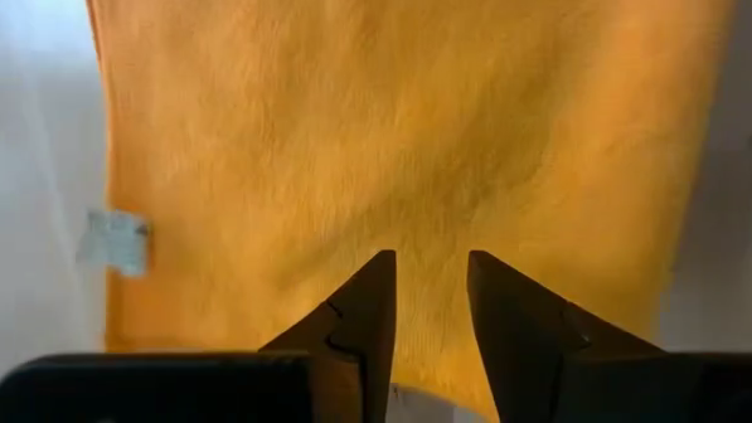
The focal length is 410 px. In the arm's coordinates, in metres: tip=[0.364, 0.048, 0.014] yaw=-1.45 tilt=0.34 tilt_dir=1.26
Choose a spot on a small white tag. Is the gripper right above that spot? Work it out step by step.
Small white tag: at (116, 239)
Going straight down, the gripper lands at: (456, 242)
Gap right in the image ≈ -0.145 m
Gap up in the image ≈ -0.010 m
Image right, in the arm's axes = (cos(yaw), sin(yaw)) = (cos(-1.45), sin(-1.45)) = (0.121, -0.993)
Image up, in the arm's axes = (-sin(yaw), cos(yaw)) = (0.993, 0.121)
Move = gap right × image right + gap up × image up = -0.145 × (0.121, -0.993) + (-0.010) × (0.993, 0.121) = (-0.027, 0.143) m
New position = tip + move = (0.364, 0.048) + (-0.027, 0.143) = (0.337, 0.191) m
Distance to move = √((-0.027)² + 0.143²) = 0.146 m
Lined up (within 0.02 m)? 0.146 ≥ 0.02, so no
